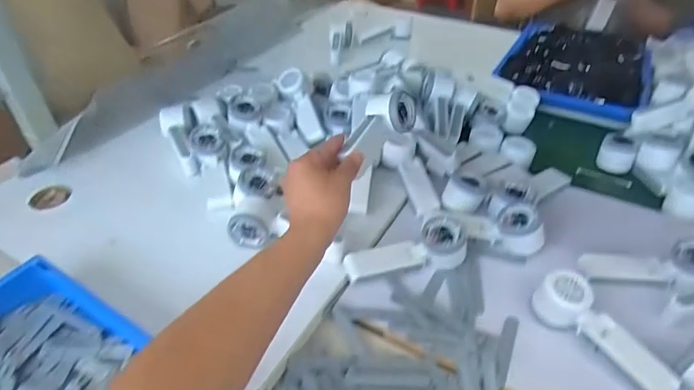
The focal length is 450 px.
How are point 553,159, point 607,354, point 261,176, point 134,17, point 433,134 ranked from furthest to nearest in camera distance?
point 134,17 → point 553,159 → point 433,134 → point 261,176 → point 607,354

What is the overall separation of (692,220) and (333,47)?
753 mm

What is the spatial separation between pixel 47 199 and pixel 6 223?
63 millimetres

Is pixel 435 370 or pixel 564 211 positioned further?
pixel 564 211

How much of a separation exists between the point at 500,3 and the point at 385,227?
3.085 ft

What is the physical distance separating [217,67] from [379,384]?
78.2cm

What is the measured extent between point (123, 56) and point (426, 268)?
5.692 ft

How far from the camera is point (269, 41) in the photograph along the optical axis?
3.718 feet

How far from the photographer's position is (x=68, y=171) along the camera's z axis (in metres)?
0.732

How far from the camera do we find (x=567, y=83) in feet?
3.193

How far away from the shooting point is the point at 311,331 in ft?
1.788

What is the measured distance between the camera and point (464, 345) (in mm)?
517

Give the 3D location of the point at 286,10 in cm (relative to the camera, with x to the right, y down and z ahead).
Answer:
(-15.4, -46.7, 113.4)

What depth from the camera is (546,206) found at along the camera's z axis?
0.728 m

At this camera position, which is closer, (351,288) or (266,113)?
(351,288)

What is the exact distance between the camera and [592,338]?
50.8cm

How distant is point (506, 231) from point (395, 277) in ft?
0.546

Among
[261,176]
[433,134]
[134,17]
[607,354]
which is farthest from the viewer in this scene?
[134,17]

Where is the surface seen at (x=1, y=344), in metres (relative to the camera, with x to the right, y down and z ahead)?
(-0.381, 0.165, 0.494)

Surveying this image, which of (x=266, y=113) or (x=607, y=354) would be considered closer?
(x=607, y=354)

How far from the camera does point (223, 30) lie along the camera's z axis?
1011mm

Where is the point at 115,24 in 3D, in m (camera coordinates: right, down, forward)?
(-0.943, -0.694, 1.822)

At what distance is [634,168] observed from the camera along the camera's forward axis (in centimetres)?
77.7
